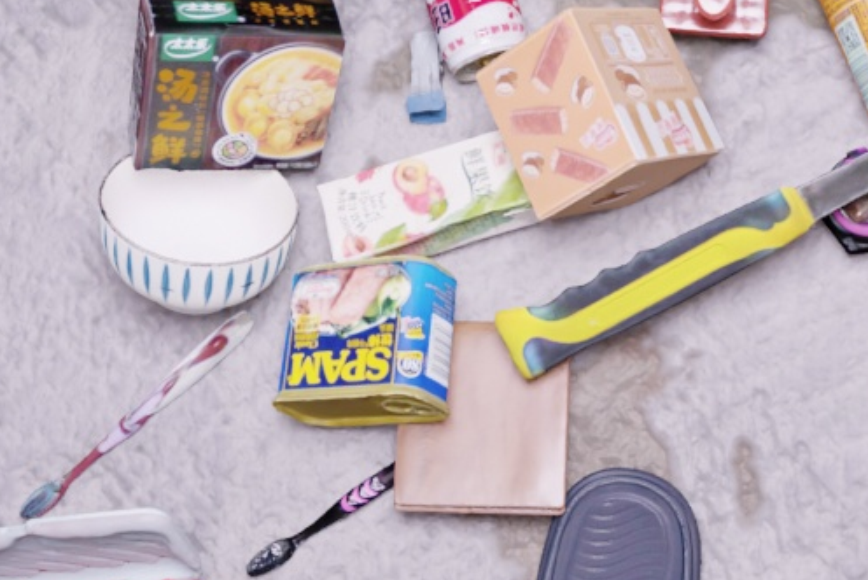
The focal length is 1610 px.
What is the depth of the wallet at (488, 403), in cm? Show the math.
Opposite edges: (482, 321), (482, 514)
Actual size ~ 11.2 cm
Size in pixels = 514 - 321 = 193 px
Depth = focal length * actual size / size in pixels = 1610 * 11.2 / 193 = 93.4 cm
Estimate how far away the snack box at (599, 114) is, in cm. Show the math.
Opposite edges: (562, 11), (653, 193)
Actual size ~ 11.5 cm
Size in pixels = sqrt((653 - 562)**2 + (193 - 11)**2) = 203 px
Depth = focal length * actual size / size in pixels = 1610 * 11.5 / 203 = 91.2 cm
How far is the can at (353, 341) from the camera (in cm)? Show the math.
Opposite edges: (282, 345), (453, 343)
Actual size ~ 9.8 cm
Size in pixels = sqrt((453 - 282)**2 + (345 - 343)**2) = 171 px
Depth = focal length * actual size / size in pixels = 1610 * 9.8 / 171 = 92.3 cm
